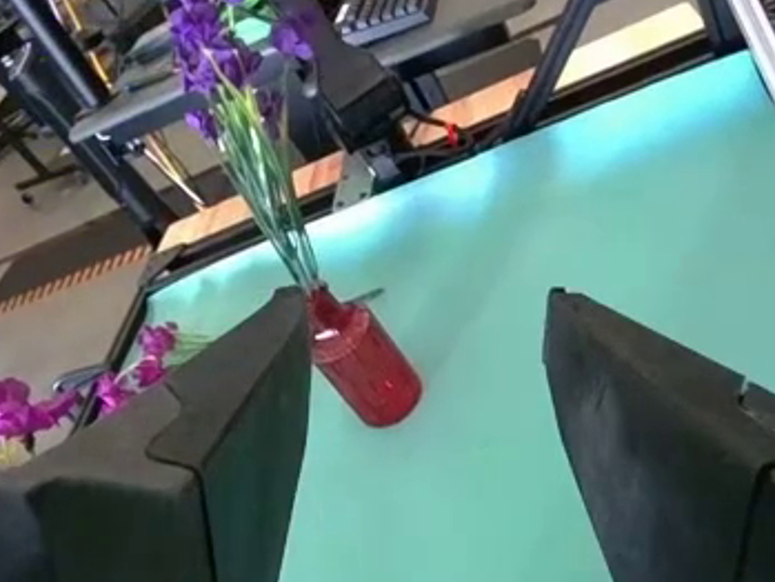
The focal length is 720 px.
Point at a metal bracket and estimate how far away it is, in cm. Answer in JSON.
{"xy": [771, 58], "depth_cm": 60.4}
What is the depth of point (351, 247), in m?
0.749
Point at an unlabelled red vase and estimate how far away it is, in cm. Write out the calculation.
Location: (356, 356)
Opposite edges: (327, 377), (386, 333)
Size in the image = √((386 - 327)² + (377 - 333)²) = 74 px
Physical size ≈ 5.4 cm
Distance from the camera = focal length · physical size / size in the image = 720 · 5.4 / 74 = 52.5 cm
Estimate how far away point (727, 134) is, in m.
0.614
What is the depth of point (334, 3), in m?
1.164
